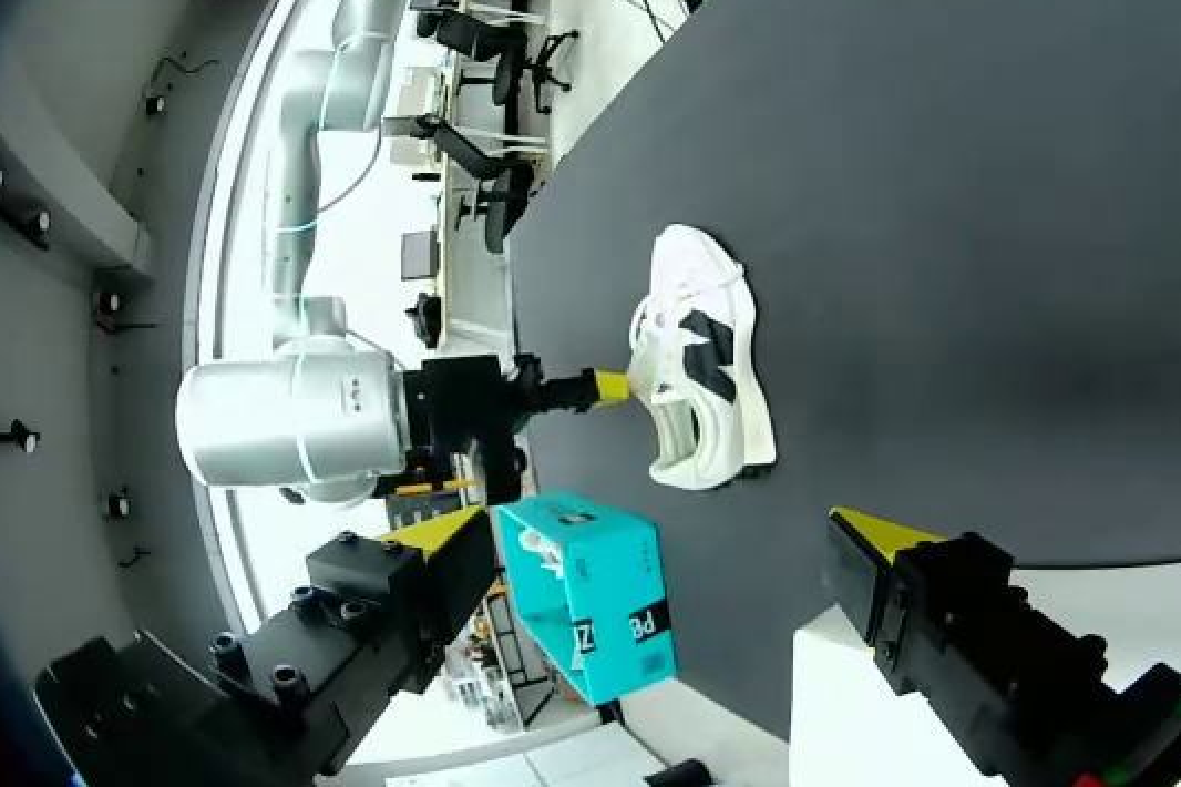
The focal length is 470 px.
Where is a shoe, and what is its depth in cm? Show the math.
Location: (692, 329)
Endpoints: (675, 224), (711, 486)
Size in pixels = √((711 − 675)² + (486 − 224)²) = 264 px
Real size ≈ 28.0 cm
Distance = focal length × real size / size in pixels = 470 × 28.0 / 264 = 49.8 cm
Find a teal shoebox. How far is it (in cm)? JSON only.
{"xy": [599, 617], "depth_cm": 58.7}
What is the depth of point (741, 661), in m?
0.51
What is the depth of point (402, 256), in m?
2.93
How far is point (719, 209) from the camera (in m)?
0.52
